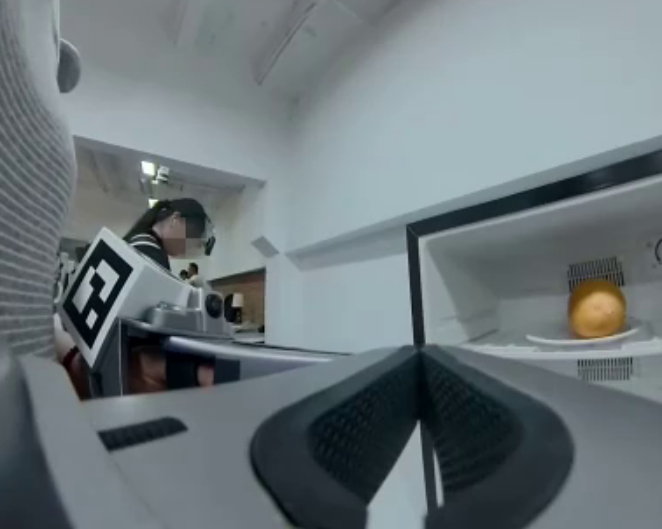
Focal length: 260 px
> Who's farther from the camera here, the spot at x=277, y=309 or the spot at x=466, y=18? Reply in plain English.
Of the pair the spot at x=277, y=309 and the spot at x=466, y=18, the one farther out is the spot at x=277, y=309.
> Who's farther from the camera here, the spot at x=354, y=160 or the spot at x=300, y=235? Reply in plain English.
Of the pair the spot at x=354, y=160 and the spot at x=300, y=235, the one farther out is the spot at x=300, y=235.
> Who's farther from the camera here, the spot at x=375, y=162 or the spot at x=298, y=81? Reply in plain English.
Of the pair the spot at x=375, y=162 and the spot at x=298, y=81, the one farther out is the spot at x=298, y=81.
